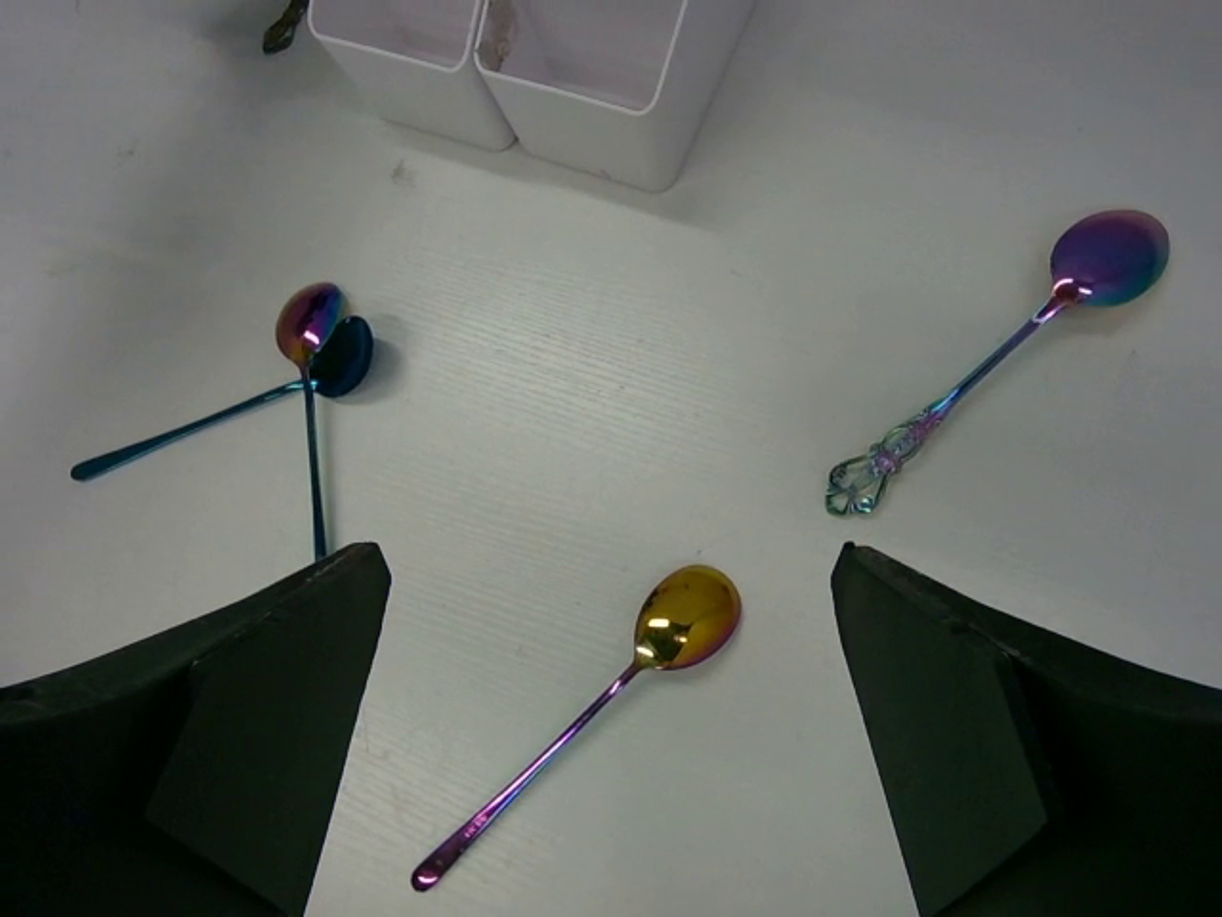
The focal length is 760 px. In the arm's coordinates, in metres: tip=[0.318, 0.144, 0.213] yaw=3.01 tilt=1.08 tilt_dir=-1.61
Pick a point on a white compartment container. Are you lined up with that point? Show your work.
White compartment container: at (430, 65)
Spot straight below the gripper: (692, 592)
Error right in the picture ~ -0.110 m
Error up in the picture ~ 0.245 m
Picture right, in the arm's axes = (cos(yaw), sin(yaw)) = (cos(3.01), sin(3.01)) = (-0.991, 0.131)
Picture up, in the arm's axes = (-sin(yaw), cos(yaw)) = (-0.131, -0.991)
Move = error right * picture right + error up * picture up = -0.110 * (-0.991, 0.131) + 0.245 * (-0.131, -0.991) = (0.077, -0.257) m
New position = tip + move = (0.318, 0.144) + (0.077, -0.257) = (0.395, -0.113) m
Length of the move = sqrt(0.077**2 + (-0.257)**2) = 0.268 m
Lined up (within 0.02 m)? 0.268 >= 0.02, so no
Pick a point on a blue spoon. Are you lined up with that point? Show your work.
Blue spoon: at (340, 363)
Spot straight below the gripper: (692, 592)
Error right in the picture ~ -0.177 m
Error up in the picture ~ 0.119 m
Picture right, in the arm's axes = (cos(yaw), sin(yaw)) = (cos(3.01), sin(3.01)) = (-0.991, 0.131)
Picture up, in the arm's axes = (-sin(yaw), cos(yaw)) = (-0.131, -0.991)
Move = error right * picture right + error up * picture up = -0.177 * (-0.991, 0.131) + 0.119 * (-0.131, -0.991) = (0.160, -0.141) m
New position = tip + move = (0.318, 0.144) + (0.160, -0.141) = (0.478, 0.003) m
Length of the move = sqrt(0.160**2 + (-0.141)**2) = 0.213 m
Lined up (within 0.02 m)? 0.213 >= 0.02, so no
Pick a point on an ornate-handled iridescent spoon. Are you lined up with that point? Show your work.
Ornate-handled iridescent spoon: at (1110, 256)
Spot straight below the gripper: (692, 592)
Error right in the picture ~ 0.189 m
Error up in the picture ~ 0.142 m
Picture right, in the arm's axes = (cos(yaw), sin(yaw)) = (cos(3.01), sin(3.01)) = (-0.991, 0.131)
Picture up, in the arm's axes = (-sin(yaw), cos(yaw)) = (-0.131, -0.991)
Move = error right * picture right + error up * picture up = 0.189 * (-0.991, 0.131) + 0.142 * (-0.131, -0.991) = (-0.206, -0.116) m
New position = tip + move = (0.318, 0.144) + (-0.206, -0.116) = (0.112, 0.028) m
Length of the move = sqrt((-0.206)**2 + (-0.116)**2) = 0.236 m
Lined up (within 0.02 m)? 0.236 >= 0.02, so no
